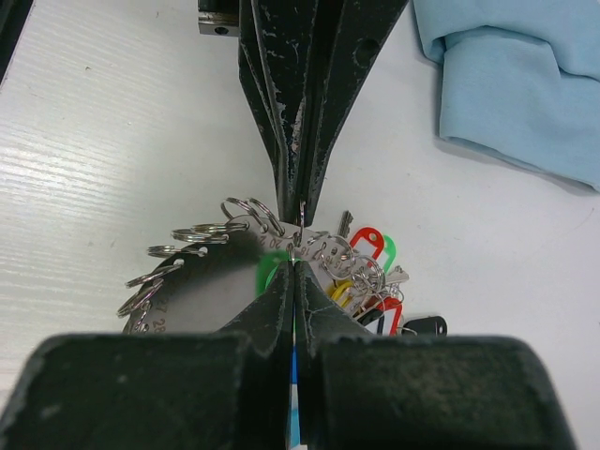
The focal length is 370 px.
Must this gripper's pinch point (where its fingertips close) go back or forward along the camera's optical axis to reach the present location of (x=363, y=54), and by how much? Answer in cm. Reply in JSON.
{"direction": "back", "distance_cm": 3.3}

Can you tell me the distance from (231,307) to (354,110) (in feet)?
0.637

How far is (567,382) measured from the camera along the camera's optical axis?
344mm

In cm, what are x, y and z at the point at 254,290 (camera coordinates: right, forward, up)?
(-1.9, 15.6, -2.7)

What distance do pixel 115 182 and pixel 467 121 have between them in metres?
0.270

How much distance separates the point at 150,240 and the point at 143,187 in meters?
0.030

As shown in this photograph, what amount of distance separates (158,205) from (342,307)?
0.117 m

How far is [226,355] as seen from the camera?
0.110ft

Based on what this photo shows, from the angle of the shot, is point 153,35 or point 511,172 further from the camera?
point 511,172

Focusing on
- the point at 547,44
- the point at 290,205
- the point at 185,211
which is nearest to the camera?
the point at 290,205

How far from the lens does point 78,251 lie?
18.4cm

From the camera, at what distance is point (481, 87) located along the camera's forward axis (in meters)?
0.308

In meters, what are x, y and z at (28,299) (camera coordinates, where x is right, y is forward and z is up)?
(-0.129, 0.171, -0.035)

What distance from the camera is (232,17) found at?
157 millimetres

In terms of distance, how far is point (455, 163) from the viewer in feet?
1.068

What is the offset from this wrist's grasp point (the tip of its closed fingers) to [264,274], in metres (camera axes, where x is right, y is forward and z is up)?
(-0.013, 0.008, -0.004)

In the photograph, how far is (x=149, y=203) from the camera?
0.203 meters

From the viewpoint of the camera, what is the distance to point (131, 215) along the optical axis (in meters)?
0.198

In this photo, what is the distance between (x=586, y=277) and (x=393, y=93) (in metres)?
0.297

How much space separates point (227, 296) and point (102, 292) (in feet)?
0.265

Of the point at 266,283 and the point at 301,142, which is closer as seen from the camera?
the point at 301,142

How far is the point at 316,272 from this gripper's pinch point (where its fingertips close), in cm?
3.8

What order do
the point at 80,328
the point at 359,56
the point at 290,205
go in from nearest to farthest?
the point at 359,56
the point at 290,205
the point at 80,328

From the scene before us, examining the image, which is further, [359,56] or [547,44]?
[547,44]

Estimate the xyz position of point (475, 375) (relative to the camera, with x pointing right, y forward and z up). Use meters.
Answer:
(0.016, 0.032, -0.013)

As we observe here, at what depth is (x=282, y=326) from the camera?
8.2 cm

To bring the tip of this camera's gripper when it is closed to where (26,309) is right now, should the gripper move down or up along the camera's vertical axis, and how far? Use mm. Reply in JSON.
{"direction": "down", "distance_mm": 23}
